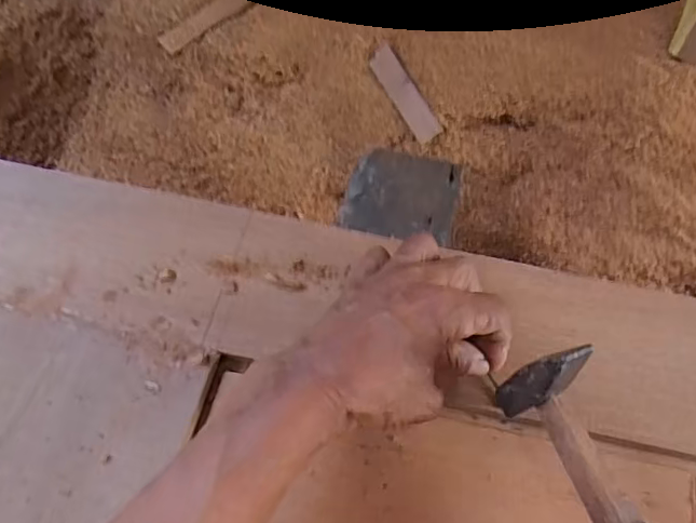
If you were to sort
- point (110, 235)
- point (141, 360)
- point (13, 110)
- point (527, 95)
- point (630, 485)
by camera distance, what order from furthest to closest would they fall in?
point (13, 110) > point (527, 95) > point (110, 235) > point (141, 360) > point (630, 485)

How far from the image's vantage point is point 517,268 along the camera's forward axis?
15.96 inches

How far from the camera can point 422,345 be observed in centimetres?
31.0

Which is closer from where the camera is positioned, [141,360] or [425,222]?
[141,360]

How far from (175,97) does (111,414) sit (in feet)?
1.328

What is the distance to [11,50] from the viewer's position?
0.809 meters

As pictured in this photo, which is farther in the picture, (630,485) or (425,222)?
(425,222)

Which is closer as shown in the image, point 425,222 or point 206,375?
point 206,375

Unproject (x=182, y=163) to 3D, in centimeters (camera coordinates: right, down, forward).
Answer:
(-16.8, -10.0, 63.9)

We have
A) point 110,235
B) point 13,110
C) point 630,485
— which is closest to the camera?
point 630,485

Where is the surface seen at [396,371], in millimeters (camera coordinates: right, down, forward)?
(24, 55, 305)

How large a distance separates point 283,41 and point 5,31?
394 millimetres

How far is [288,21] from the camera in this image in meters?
0.658

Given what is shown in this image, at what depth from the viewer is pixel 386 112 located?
598mm

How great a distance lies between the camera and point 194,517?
0.837 ft

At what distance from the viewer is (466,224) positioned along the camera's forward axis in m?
0.590

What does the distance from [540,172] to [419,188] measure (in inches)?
6.00

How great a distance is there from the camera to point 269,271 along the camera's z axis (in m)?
0.413

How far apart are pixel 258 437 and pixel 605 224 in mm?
385

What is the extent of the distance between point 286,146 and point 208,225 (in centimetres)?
21.3

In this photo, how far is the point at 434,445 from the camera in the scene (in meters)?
0.364

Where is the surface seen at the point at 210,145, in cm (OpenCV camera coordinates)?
(-13.7, -11.7, 62.6)

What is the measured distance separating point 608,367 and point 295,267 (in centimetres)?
21.2
